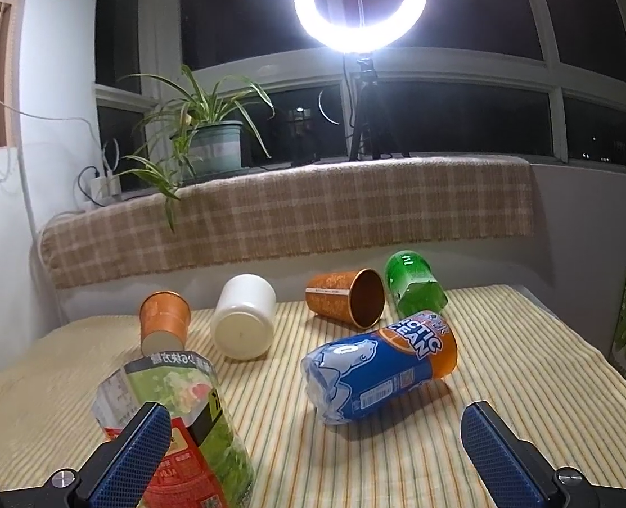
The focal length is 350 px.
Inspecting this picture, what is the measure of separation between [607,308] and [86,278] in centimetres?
106.8

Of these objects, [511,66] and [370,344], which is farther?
[511,66]

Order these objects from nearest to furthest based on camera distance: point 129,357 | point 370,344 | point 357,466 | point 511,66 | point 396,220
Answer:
point 357,466
point 370,344
point 129,357
point 396,220
point 511,66

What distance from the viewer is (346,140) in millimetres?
1233

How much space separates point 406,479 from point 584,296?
1.947 feet

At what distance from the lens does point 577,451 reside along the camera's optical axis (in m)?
0.166

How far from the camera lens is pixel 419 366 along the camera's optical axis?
0.254m

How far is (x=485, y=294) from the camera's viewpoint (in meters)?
0.451

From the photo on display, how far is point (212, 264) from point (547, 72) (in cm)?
146.9

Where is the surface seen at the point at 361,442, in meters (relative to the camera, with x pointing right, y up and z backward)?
(0.037, -0.140, -0.229)

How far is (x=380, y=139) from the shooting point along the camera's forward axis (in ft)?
1.950

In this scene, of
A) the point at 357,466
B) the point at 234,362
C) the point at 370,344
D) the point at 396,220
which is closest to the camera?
the point at 357,466

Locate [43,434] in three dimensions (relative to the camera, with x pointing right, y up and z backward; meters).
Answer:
(-0.286, -0.174, -0.240)

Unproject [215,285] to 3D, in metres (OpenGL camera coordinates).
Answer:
(-0.163, -0.049, -0.558)

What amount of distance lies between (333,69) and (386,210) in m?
0.863

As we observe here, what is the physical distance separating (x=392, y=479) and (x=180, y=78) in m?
1.390

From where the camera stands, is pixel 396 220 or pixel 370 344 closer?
pixel 370 344

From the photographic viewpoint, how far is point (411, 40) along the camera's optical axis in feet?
3.628

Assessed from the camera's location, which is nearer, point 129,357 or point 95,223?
point 129,357

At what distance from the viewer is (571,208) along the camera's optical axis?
0.485 m

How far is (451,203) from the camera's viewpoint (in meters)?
0.500

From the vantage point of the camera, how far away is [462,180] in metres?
0.490

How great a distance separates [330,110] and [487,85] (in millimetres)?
636
